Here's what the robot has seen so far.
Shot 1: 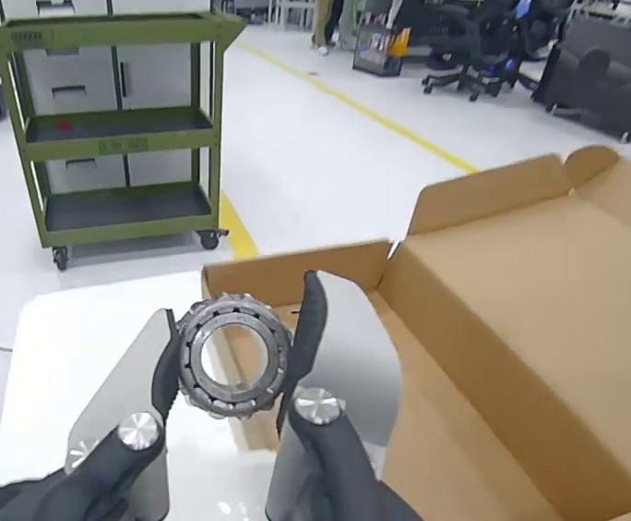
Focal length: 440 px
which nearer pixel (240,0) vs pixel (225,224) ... Pixel (225,224).
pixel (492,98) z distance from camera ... 3.96 meters.
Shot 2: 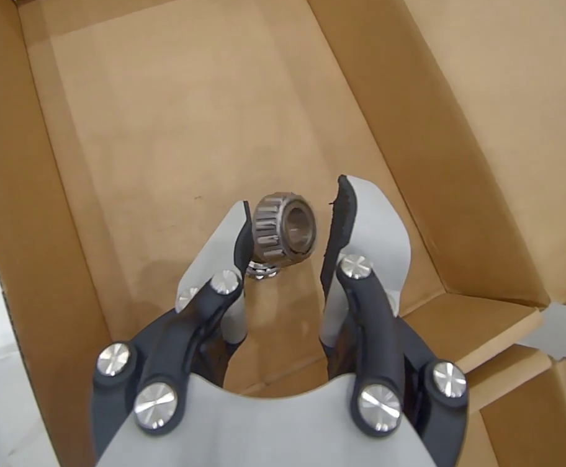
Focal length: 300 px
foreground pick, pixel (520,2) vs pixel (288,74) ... Pixel (520,2).
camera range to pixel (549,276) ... 0.13 meters.
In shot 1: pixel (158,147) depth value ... 1.42 meters.
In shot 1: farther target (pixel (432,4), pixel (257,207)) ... Pixel (432,4).
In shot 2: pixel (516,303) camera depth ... 0.15 meters.
